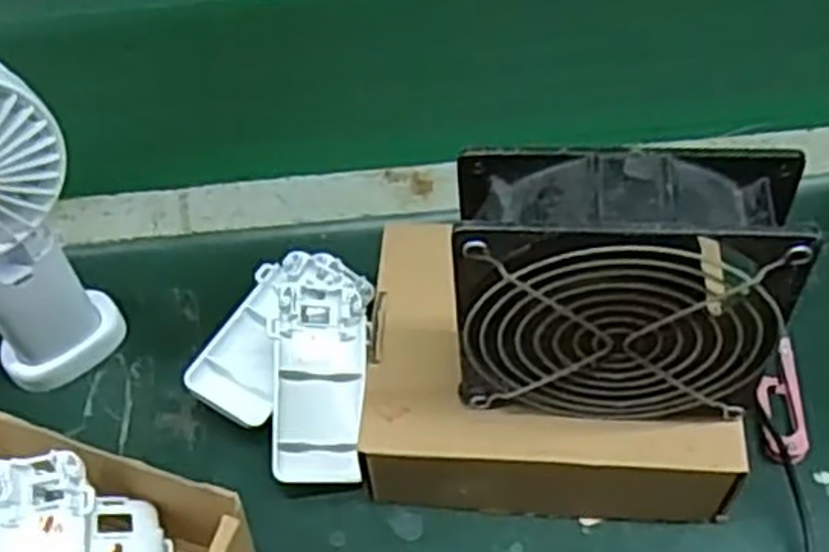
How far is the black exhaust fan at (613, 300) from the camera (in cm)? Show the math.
Edge pixels: (451, 245), (822, 245)
Physical size: about 14.3 cm
Apparent size = 822 - 451 = 371 px
Focal length: about 930 px
Depth = focal length * physical size / apparent size = 930 * 14.3 / 371 = 35.8 cm
